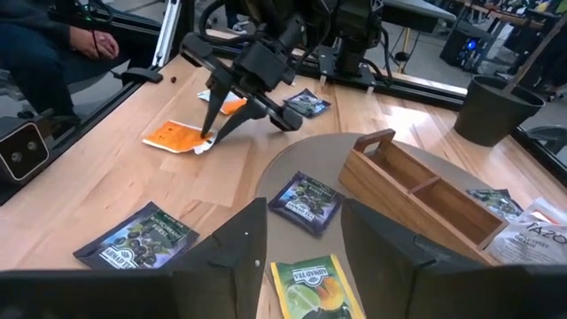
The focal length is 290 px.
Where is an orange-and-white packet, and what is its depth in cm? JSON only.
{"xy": [175, 137], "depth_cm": 37.3}
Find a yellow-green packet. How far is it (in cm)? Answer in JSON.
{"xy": [315, 295], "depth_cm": 23.6}
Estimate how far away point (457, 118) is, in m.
0.566
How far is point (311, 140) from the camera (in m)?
0.430
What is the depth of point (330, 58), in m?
0.672
